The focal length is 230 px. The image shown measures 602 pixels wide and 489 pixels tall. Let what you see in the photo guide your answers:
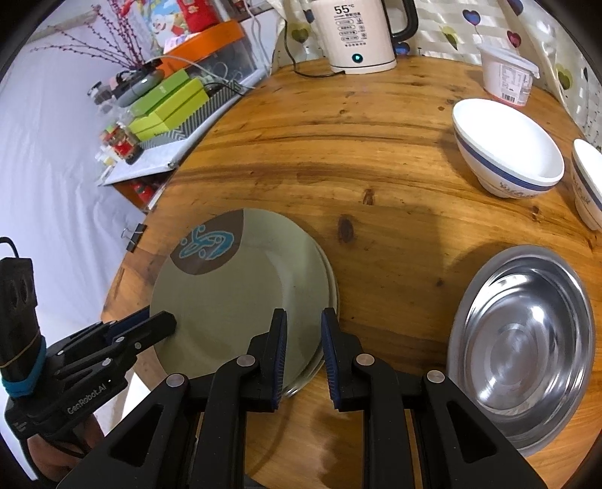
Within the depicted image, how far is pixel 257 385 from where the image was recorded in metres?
0.07

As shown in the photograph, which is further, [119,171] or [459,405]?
[119,171]

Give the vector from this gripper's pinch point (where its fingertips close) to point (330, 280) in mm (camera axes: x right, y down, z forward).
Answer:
(17, -21, 13)

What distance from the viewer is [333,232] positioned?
18.9cm

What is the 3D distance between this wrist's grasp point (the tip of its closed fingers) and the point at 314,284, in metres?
0.02

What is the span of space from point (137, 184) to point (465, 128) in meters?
1.12

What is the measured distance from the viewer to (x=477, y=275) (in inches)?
3.91

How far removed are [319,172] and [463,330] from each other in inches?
7.67

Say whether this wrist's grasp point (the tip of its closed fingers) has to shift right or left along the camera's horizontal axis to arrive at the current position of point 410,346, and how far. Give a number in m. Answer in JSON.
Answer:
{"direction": "right", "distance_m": 0.071}

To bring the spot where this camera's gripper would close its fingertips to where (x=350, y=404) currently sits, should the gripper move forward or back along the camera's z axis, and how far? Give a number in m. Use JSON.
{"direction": "back", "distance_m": 0.064}

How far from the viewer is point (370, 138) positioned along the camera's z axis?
23.1 cm

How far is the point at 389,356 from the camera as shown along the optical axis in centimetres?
13.2

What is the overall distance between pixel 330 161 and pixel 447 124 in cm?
16.2

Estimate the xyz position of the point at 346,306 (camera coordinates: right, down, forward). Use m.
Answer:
(0.032, 0.036, 0.158)

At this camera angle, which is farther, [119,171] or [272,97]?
[119,171]

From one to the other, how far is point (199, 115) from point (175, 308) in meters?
0.47

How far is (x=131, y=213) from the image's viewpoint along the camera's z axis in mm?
915

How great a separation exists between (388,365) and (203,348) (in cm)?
13.0

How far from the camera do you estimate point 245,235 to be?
174 millimetres

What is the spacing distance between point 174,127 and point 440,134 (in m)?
0.54

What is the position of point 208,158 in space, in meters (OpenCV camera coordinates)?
(-0.149, -0.156, 0.330)

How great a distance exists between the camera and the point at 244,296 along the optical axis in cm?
15.8

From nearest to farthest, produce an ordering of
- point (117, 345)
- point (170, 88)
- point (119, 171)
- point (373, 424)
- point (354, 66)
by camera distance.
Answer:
1. point (373, 424)
2. point (117, 345)
3. point (354, 66)
4. point (170, 88)
5. point (119, 171)

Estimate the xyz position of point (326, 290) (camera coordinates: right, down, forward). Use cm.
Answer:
(1.5, 2.1, 13.7)

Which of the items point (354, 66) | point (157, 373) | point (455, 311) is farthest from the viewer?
point (354, 66)

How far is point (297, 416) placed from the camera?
13.1 centimetres

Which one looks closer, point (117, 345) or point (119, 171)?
point (117, 345)
